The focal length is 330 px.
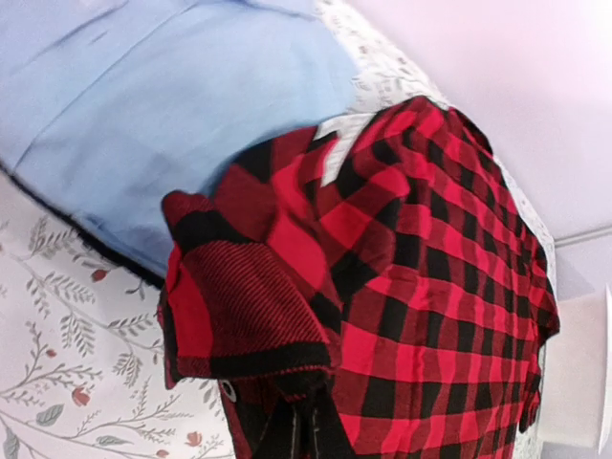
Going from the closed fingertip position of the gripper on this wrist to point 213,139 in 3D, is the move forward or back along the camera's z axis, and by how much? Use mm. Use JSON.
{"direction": "forward", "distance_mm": 47}

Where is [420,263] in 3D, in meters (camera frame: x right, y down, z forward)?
(0.125, 0.041, 0.331)

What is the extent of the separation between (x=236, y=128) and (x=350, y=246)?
0.156 meters

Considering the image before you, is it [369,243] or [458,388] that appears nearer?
[369,243]

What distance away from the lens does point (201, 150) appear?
13.5cm

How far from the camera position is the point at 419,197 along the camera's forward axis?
1.190 ft

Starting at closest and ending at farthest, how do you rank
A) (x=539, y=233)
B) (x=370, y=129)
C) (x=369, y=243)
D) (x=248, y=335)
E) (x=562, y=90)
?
(x=248, y=335) → (x=369, y=243) → (x=370, y=129) → (x=562, y=90) → (x=539, y=233)

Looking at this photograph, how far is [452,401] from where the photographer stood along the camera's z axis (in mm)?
333

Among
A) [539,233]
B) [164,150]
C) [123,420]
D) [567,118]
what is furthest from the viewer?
[539,233]

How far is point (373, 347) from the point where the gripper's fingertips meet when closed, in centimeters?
20.8

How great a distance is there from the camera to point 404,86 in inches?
17.24

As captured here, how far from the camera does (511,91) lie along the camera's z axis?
469 mm

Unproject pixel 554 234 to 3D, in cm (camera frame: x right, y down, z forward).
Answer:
(75.9, 2.9, 78.4)

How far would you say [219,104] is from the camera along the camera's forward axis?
14.1 centimetres

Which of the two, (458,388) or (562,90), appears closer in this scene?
(458,388)

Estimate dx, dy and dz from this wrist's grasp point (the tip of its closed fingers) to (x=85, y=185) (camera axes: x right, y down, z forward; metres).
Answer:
(-0.076, -0.066, 0.003)

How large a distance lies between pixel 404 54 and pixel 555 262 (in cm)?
72.8

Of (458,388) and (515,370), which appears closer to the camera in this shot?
(458,388)

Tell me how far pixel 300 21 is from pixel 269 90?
61 millimetres

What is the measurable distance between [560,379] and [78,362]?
75.3 cm

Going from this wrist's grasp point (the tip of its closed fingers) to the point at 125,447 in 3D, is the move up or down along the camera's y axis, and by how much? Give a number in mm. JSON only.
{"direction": "down", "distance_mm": 91}

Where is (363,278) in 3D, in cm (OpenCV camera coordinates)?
(5.1, 4.5, 26.6)

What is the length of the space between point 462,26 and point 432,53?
7.3 cm

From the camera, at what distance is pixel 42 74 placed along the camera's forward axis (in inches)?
3.16

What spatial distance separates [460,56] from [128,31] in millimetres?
521

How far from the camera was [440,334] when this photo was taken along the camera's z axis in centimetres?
33.7

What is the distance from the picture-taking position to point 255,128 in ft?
0.551
